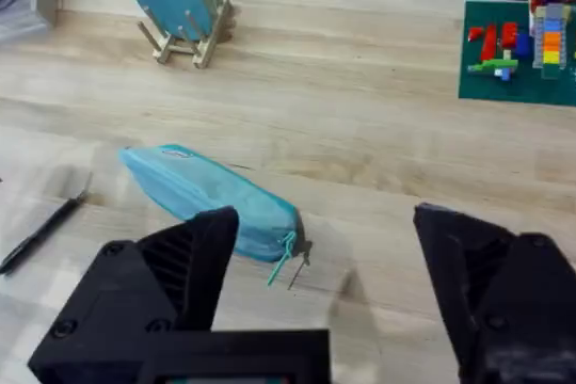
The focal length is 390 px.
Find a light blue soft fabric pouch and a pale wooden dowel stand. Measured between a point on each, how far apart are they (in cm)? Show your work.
Light blue soft fabric pouch: pixel (192, 186), depth ≈ 42.1 cm
Pale wooden dowel stand: pixel (165, 47), depth ≈ 59.1 cm
Offset across the image ≈ 23.3 cm
Depth offset = 59.1 - 42.1 = 17.0 cm
Distance = sqrt(offset across the image^2 + depth offset^2) = sqrt(23.3^2 + 17.0^2) = 28.8 cm
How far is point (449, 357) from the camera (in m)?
0.41
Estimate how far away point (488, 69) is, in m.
0.49
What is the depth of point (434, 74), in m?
0.53
